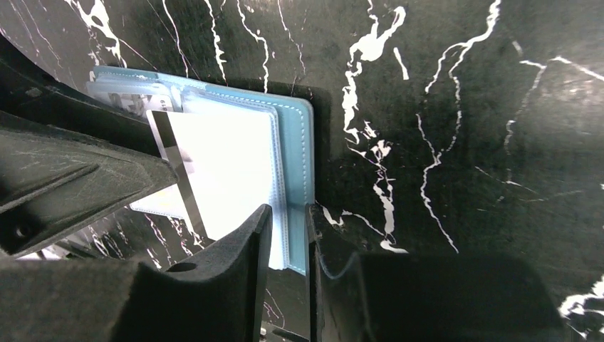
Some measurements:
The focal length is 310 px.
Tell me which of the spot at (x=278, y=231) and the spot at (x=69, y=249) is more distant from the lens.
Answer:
spot at (x=69, y=249)
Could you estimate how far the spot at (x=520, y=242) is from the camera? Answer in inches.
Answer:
4.5
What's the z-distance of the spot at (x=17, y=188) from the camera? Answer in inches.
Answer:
5.4
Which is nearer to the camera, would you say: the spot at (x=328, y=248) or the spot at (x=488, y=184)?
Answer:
spot at (x=328, y=248)
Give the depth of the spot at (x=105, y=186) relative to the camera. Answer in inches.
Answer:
5.9
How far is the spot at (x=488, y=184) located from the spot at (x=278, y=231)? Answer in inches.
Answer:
4.0
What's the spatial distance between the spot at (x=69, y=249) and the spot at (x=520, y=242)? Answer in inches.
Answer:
23.5
